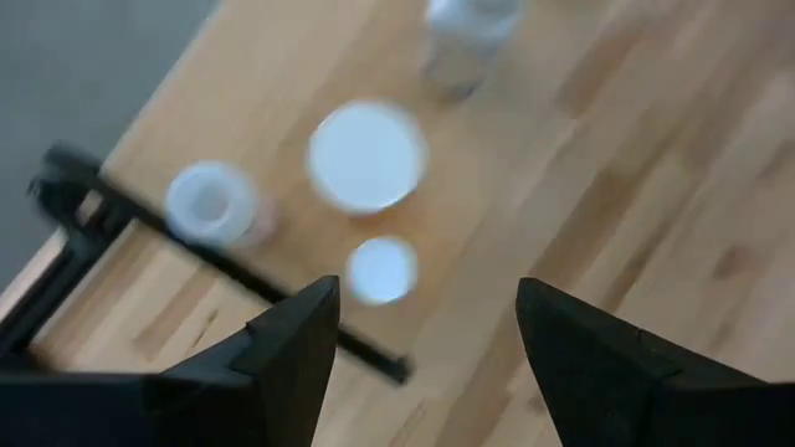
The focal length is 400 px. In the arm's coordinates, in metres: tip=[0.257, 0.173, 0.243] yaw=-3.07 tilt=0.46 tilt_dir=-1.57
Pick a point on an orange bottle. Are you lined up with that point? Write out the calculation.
Orange bottle: at (367, 157)
Going straight down, the gripper lands at: (412, 285)
Error right in the image ≈ -0.021 m
Error up in the image ≈ 0.052 m
Image right, in the arm's axes = (cos(yaw), sin(yaw)) = (cos(-3.07), sin(-3.07)) = (-0.997, -0.072)
Image up, in the arm's axes = (-sin(yaw), cos(yaw)) = (0.072, -0.997)
Move = error right × image right + error up × image up = -0.021 × (-0.997, -0.072) + 0.052 × (0.072, -0.997) = (0.025, -0.050) m
New position = tip + move = (0.257, 0.173) + (0.025, -0.050) = (0.282, 0.123) m
Length of the move = √(0.025² + (-0.050)²) = 0.056 m
Lined up (within 0.02 m)? 0.056 ≥ 0.02, so no
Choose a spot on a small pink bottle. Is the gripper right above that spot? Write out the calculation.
Small pink bottle: at (219, 207)
Going straight down, the gripper lands at: (412, 285)
Error right in the image ≈ -0.080 m
Error up in the image ≈ 0.033 m
Image right, in the arm's axes = (cos(yaw), sin(yaw)) = (cos(-3.07), sin(-3.07)) = (-0.997, -0.072)
Image up, in the arm's axes = (-sin(yaw), cos(yaw)) = (0.072, -0.997)
Move = error right × image right + error up × image up = -0.080 × (-0.997, -0.072) + 0.033 × (0.072, -0.997) = (0.082, -0.027) m
New position = tip + move = (0.257, 0.173) + (0.082, -0.027) = (0.339, 0.146) m
Length of the move = √(0.082² + (-0.027)²) = 0.086 m
Lined up (within 0.02 m)? 0.086 ≥ 0.02, so no
